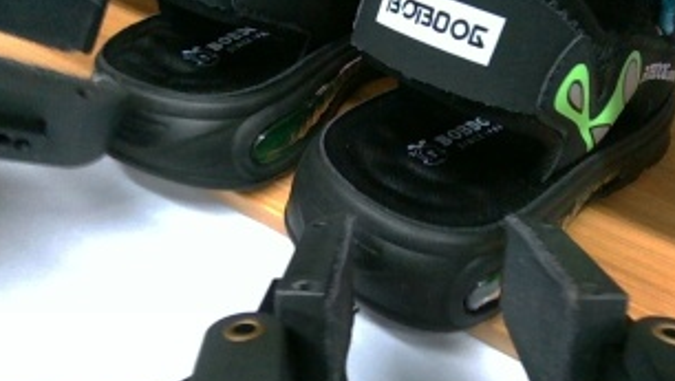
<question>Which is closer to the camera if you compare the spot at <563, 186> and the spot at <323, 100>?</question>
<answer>the spot at <563, 186></answer>
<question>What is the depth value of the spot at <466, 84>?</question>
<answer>9.7 cm</answer>
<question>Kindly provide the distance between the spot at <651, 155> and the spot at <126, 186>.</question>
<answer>18.7 cm</answer>
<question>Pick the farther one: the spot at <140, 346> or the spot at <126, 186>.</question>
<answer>the spot at <126, 186></answer>
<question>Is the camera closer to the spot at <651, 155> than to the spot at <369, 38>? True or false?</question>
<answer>false</answer>
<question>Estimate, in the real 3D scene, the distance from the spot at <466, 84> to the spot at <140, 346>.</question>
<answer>11.2 cm</answer>
